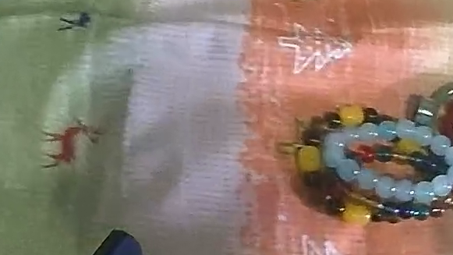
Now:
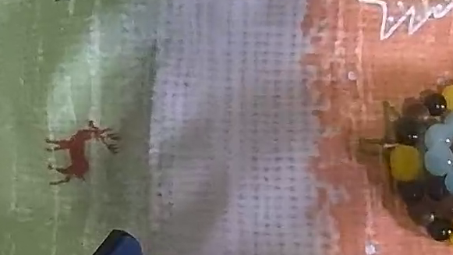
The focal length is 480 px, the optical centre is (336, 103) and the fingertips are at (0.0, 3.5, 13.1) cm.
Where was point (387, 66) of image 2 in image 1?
[299, 93]
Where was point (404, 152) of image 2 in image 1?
[309, 151]
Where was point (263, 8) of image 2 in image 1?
[211, 47]
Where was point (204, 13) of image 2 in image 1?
[168, 48]
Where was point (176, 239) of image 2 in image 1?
[139, 205]
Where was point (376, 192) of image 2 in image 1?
[288, 178]
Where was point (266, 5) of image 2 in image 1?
[213, 45]
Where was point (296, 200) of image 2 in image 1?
[229, 180]
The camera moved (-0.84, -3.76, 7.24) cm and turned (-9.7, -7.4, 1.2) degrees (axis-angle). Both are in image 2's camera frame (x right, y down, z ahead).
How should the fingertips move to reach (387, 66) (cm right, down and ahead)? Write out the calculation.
Match in image 1: (299, 93)
Lens distortion: small
Without the rotation = (299, 93) rotated by (9.7, 7.4, -1.2) degrees = (360, 11)
Parallax in y = 11 − 66 = -55 px
Pixels from centre = 11 − 103 = -92 px
Depth = (focal length × move down − pixels from centre × move ahead) / parallax = (480 × (-3.76) − (-92) × 7.24) / (-55) = (-1804.8 − (-666.08)) / (-55) = -1138.72 / (-55) = 20.7 cm
Right of the camera = (x − centre x) × depth / focal length = (387 − 336) × 20.7 / 480 = 2.2 cm
Down from the camera = (y − centre y) × depth / focal length = (66 − 103) × 20.7 / 480 = -1.6 cm
From the fingertips = (right, down, depth) − fingertips = (2.2, -1.6, 20.7) − (0.0, 3.5, 13.1) = (2.2, -5.1, 7.6) cm
If I closed now, would that point be between the fingertips? no
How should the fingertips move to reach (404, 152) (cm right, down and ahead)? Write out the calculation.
Match in image 1: (309, 151)
Lens distortion: small
Without the rotation = (309, 151) rotated by (9.7, 7.4, -1.2) degrees = (371, 69)
Parallax in y = 69 − 152 = -83 px
Pixels from centre = 69 − 103 = -34 px
Depth = (focal length × move down − pixels from centre × move ahead) / parallax = (480 × (-3.76) − (-34) × 7.24) / (-83) = (-1804.8 − (-246.16)) / (-83) = -1558.64 / (-83) = 18.8 cm
Right of the camera = (x − centre x) × depth / focal length = (404 − 336) × 18.8 / 480 = 2.7 cm
Down from the camera = (y − centre y) × depth / focal length = (152 − 103) × 18.8 / 480 = 1.9 cm
From the fingertips = (right, down, depth) − fingertips = (2.7, 1.9, 18.8) − (0.0, 3.5, 13.1) = (2.7, -1.6, 5.7) cm
If I closed now, would that point be between the fingertips? no
